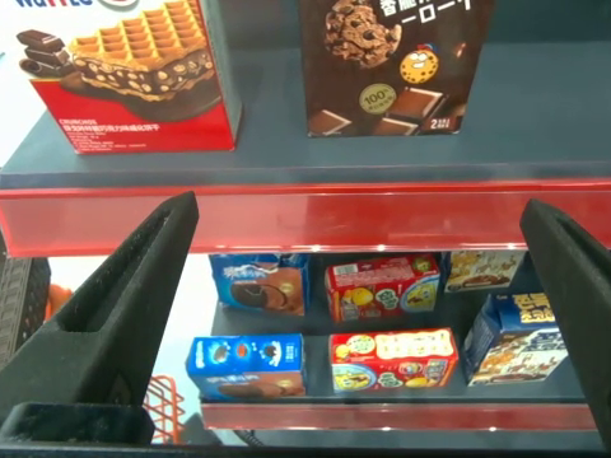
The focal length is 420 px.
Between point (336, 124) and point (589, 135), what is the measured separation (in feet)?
0.481

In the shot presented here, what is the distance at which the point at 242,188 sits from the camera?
0.749 ft

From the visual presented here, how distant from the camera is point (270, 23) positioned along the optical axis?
317 mm

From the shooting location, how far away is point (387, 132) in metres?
0.239

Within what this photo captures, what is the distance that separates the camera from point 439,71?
210 mm

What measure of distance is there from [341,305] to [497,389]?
0.229m

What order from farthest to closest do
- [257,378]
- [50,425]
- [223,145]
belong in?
[257,378]
[223,145]
[50,425]

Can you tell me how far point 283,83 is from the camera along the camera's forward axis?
0.284m

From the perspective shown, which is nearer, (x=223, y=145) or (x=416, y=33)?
(x=416, y=33)

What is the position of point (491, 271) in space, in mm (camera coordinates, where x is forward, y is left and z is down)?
(591, -271, 62)

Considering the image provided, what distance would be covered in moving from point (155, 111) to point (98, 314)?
0.536ft

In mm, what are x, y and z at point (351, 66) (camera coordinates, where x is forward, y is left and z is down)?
(209, -24, -82)

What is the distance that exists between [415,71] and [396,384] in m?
0.424

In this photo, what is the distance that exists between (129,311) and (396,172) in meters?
0.169

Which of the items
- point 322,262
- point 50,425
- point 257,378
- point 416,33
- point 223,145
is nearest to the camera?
point 50,425

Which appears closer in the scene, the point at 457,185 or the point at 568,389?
the point at 457,185

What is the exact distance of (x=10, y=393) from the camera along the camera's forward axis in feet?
0.224

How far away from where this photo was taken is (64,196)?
0.236 meters

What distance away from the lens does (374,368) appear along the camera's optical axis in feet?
1.625

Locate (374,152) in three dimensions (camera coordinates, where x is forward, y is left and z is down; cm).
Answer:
(23.3, -3.9, -4.3)

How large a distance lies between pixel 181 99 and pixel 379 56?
104 mm

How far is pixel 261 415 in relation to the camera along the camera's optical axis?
55.0cm

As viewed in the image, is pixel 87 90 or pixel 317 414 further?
pixel 317 414
